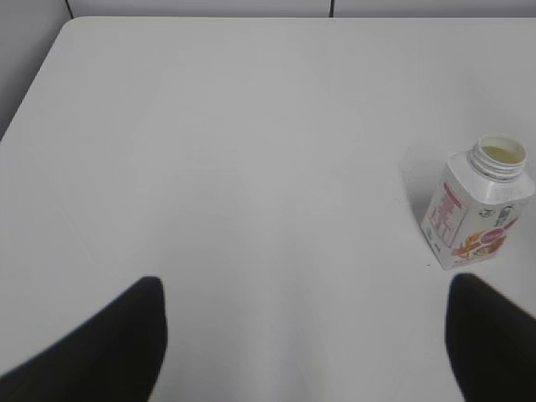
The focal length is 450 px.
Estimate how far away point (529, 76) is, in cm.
62.0
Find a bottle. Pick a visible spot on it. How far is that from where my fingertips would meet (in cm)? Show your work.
Where the fingertips would meet: pixel (307, 299), depth ~ 12.0 cm
Bottle: pixel (484, 190), depth ~ 33.4 cm
Ahead = object depth - fingertip depth = 33.4 - 12.0 = 21.4 cm
Right of the fingertips ~ 13.3 cm
Down from the fingertips ~ -2.3 cm
Total distance = sqrt(ahead**2 + right**2 + down**2) = sqrt(21.4**2 + 13.3**2 + (-2.3)**2) = 25.3 cm
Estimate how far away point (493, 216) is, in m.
0.35
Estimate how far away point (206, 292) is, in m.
0.38
